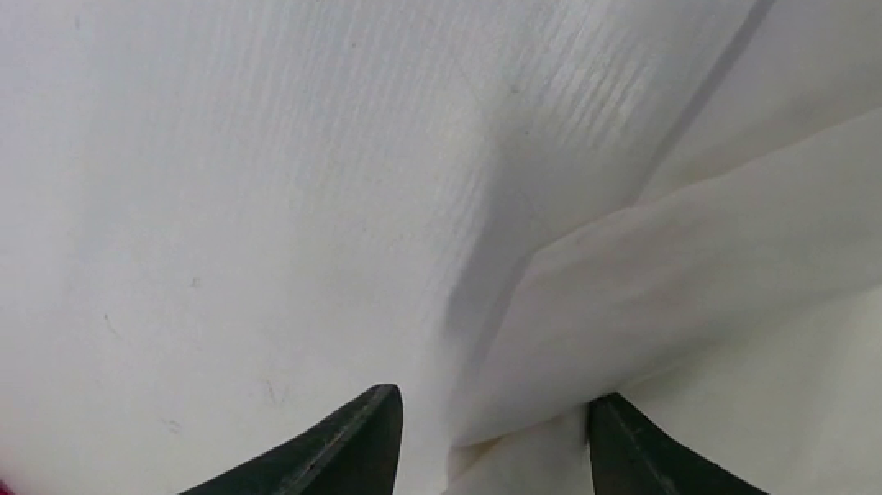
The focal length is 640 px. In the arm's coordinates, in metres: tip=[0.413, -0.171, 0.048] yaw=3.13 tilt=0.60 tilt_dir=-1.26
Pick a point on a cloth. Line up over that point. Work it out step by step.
Cloth: pixel (504, 169)
Where the gripper would land: (510, 371)
Offset right in the image ≈ -0.003 m
Offset up in the image ≈ 0.051 m
Image right, in the arm's axes = (cos(yaw), sin(yaw)) = (cos(3.13), sin(3.13)) = (-1.000, 0.012)
Image up, in the arm's axes = (-sin(yaw), cos(yaw)) = (-0.012, -1.000)
Move = offset right · image right + offset up · image up = -0.003 · (-1.000, 0.012) + 0.051 · (-0.012, -1.000) = (0.002, -0.051) m
Goal = tip + move = (0.413, -0.171) + (0.002, -0.051) = (0.415, -0.222) m
Distance to move = √(0.002² + (-0.051)²) = 0.051 m
Already lined up (within 0.02 m)? 0.051 ≥ 0.02, so no
